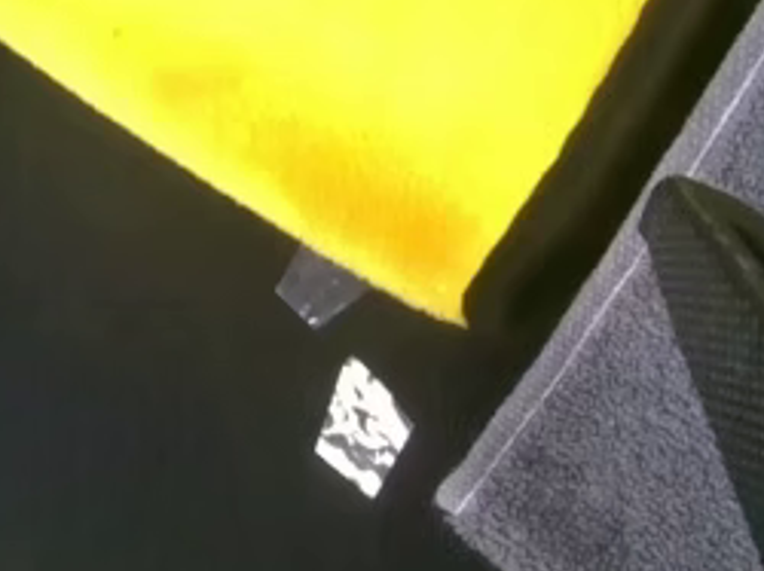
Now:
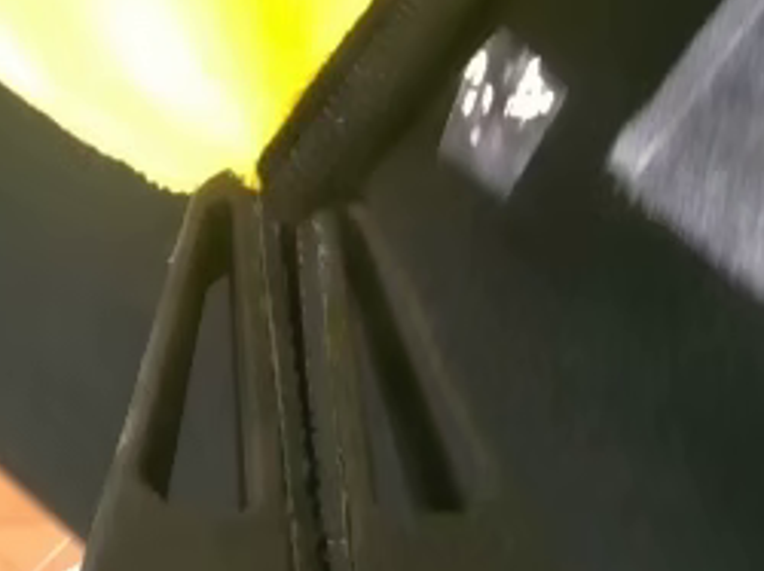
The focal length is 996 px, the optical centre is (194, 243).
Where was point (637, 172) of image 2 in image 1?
[458, 511]
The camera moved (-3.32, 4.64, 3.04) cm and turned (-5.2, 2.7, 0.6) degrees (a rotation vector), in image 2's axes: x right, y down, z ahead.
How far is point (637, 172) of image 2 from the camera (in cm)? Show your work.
Same point in image 1: (458, 511)
Lens distortion: small
With the camera's turn undone = (458, 511) rotated by (5.2, -2.7, -0.6) degrees = (406, 411)
Shift in y = 411 - 172 = 239 px
Pixels from centre = 411 - 243 = 168 px
Depth = (focal length * move down - pixels from centre * move ahead) / shift = (996 * 4.64 - 168 * 3.04) / 239 = (4621.44 - 510.72) / 239 = 4110.72 / 239 = 17.2 cm
